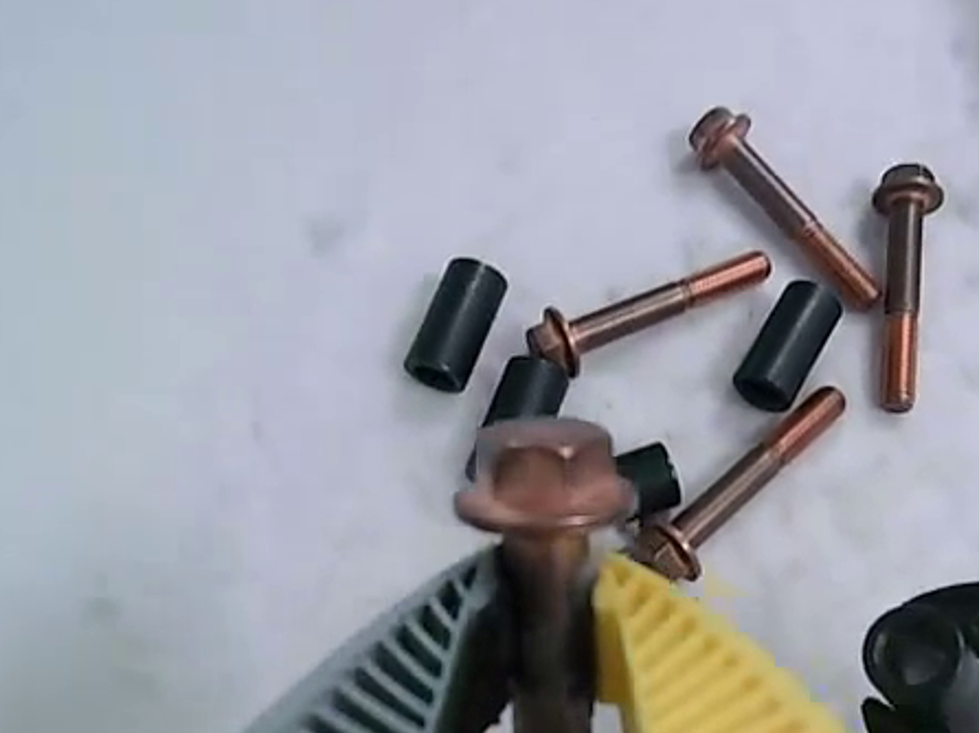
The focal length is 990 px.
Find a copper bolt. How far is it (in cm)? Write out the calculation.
Location: (909, 192)
Opposite edges: (907, 165), (907, 411)
Apparent span = 411 − 165 = 246 px
True span ≈ 6.9 cm
Depth = focal length × true span ÷ apparent span = 990 × 6.9 ÷ 246 = 27.8 cm
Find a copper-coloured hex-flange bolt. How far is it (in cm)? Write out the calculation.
Location: (718, 134)
Opposite edges: (704, 114), (854, 306)
Apparent span = √((854 − 704)² + (306 − 114)²) = 244 px
True span ≈ 6.8 cm
Depth = focal length × true span ÷ apparent span = 990 × 6.8 ÷ 244 = 27.6 cm
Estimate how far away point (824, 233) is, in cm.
27.2
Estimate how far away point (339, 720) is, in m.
0.092
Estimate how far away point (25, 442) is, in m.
0.250
